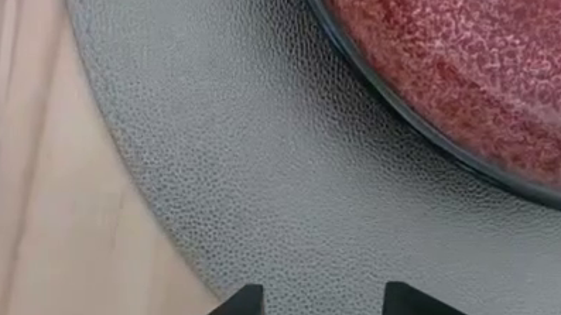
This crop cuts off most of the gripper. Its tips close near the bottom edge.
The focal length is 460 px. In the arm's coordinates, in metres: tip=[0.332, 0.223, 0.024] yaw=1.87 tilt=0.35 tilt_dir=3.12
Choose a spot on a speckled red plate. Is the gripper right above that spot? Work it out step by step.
Speckled red plate: at (530, 64)
Going straight down, the gripper lands at: (302, 282)
Error right in the picture: about 0.067 m
Error up in the picture: about 0.065 m
Picture right, in the arm's axes = (cos(yaw), sin(yaw)) = (cos(1.87), sin(1.87)) = (-0.295, 0.956)
Picture up, in the arm's axes = (-sin(yaw), cos(yaw)) = (-0.956, -0.295)
Move = error right * picture right + error up * picture up = 0.067 * (-0.295, 0.956) + 0.065 * (-0.956, -0.295) = (-0.082, 0.045) m
Goal = tip + move = (0.332, 0.223) + (-0.082, 0.045) = (0.250, 0.268) m
Length of the move = sqrt((-0.082)^2 + 0.045^2) = 0.094 m
Lined up (within 0.02 m)? 0.094 >= 0.02, so no
